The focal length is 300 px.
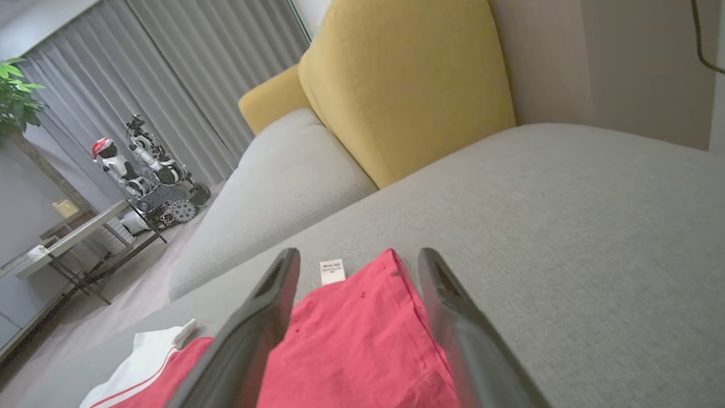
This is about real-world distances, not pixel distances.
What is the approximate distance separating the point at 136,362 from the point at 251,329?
1.428ft

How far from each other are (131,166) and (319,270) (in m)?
3.832

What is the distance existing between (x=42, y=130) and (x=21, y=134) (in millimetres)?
616

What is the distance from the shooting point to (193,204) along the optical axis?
2812 millimetres

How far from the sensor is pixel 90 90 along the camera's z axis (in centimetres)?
319.2

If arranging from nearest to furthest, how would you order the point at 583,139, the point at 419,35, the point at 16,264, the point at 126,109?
1. the point at 583,139
2. the point at 419,35
3. the point at 16,264
4. the point at 126,109

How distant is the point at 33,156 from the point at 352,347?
3.916 meters

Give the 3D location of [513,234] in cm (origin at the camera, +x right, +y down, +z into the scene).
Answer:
(14.1, 2.9, 28.4)

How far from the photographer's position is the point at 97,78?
317.3 centimetres

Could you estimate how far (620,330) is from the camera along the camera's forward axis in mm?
183

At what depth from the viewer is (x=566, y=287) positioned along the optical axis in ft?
0.721

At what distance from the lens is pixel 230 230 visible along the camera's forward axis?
749 millimetres

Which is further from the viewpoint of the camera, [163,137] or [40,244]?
[163,137]

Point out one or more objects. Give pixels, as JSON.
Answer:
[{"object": "hem", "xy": [413, 298]}]

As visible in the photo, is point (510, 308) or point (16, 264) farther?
point (16, 264)

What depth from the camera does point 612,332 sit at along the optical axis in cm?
18.3

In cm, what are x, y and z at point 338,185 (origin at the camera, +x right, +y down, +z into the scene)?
(-5.6, -4.2, 72.8)

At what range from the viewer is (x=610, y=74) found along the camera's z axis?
1.526 ft
